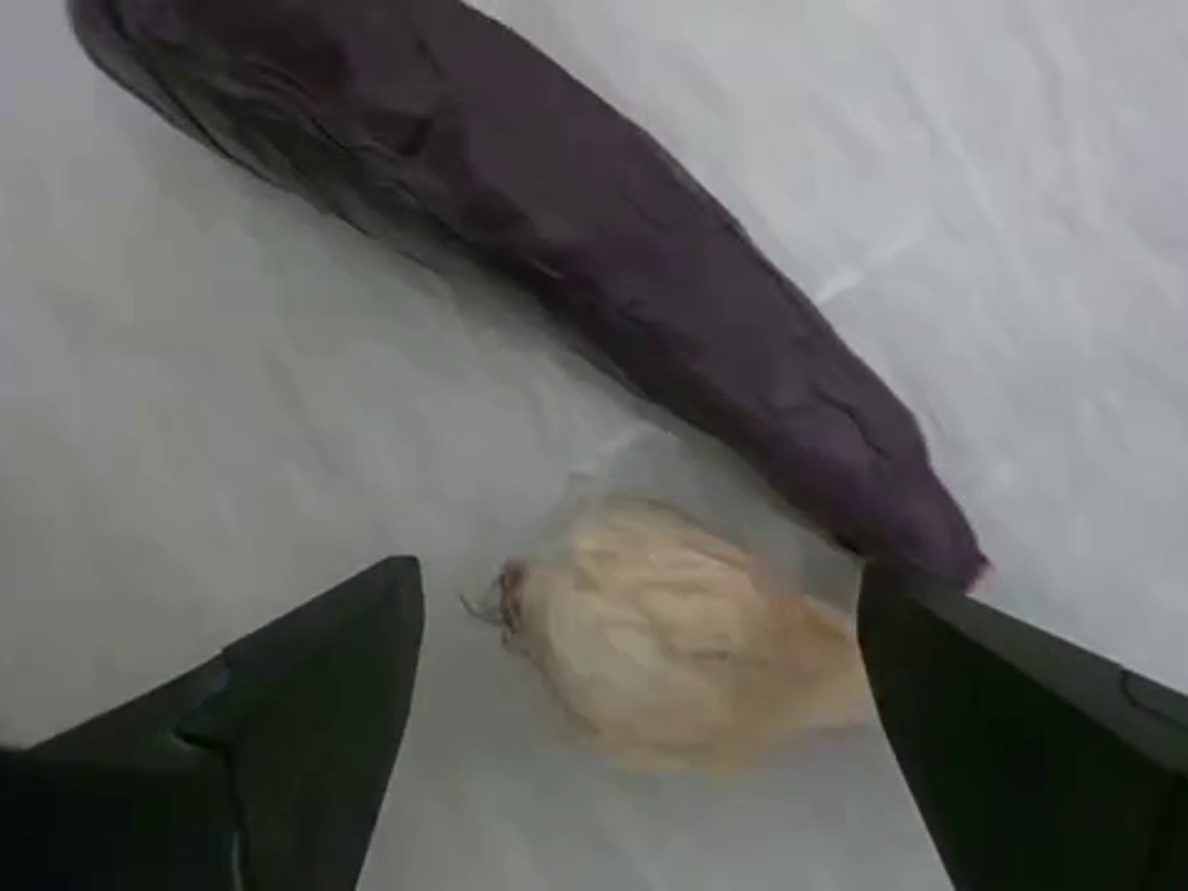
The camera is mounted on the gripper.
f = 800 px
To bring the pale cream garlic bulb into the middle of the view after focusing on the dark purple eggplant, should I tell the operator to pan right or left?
Right

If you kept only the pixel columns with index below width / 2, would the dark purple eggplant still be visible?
Yes

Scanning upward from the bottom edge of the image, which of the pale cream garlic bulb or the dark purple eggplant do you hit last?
The dark purple eggplant

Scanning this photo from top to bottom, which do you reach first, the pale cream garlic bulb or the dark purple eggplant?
The dark purple eggplant

